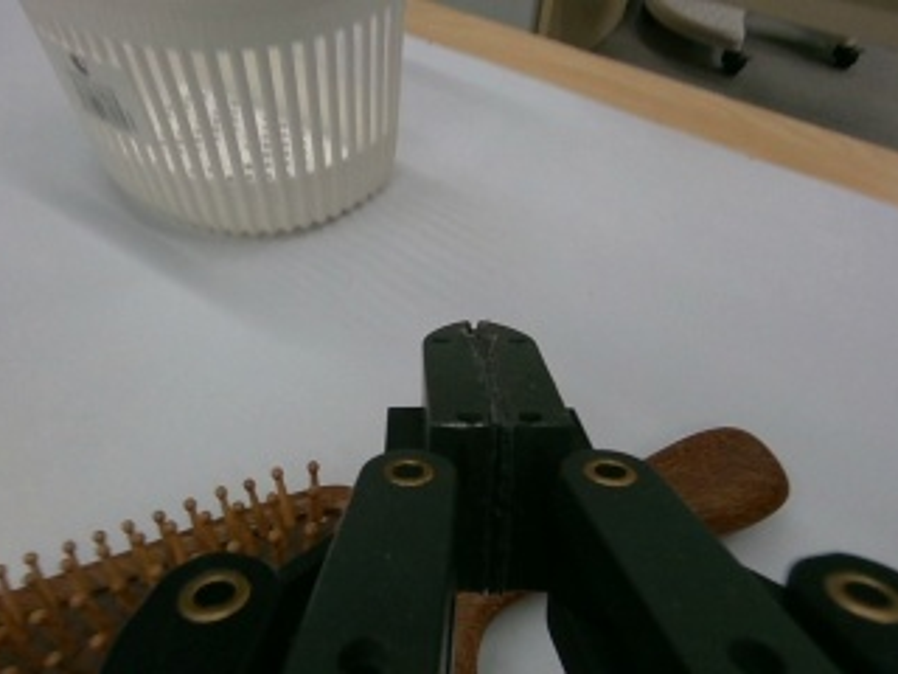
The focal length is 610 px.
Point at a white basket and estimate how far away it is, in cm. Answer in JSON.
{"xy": [237, 91], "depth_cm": 21.0}
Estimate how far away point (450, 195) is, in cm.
28.7
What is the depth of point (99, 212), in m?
0.27
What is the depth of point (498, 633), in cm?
16.2
